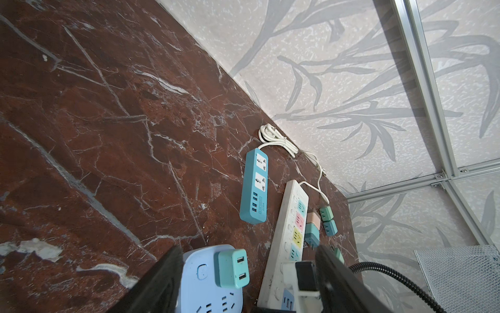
Relative to the gripper, the teal plug at 233,263 is on the left.
The way the white power strip at 275,298 must go, vertically in the frame, to land at the teal power strip at 252,206 is up.
Horizontal direction the white power strip at 275,298 must be moved in the image to align with the gripper: left.
Judged by distance to the camera, the teal power strip at 252,206 versus the teal plug at 233,263 is farther.
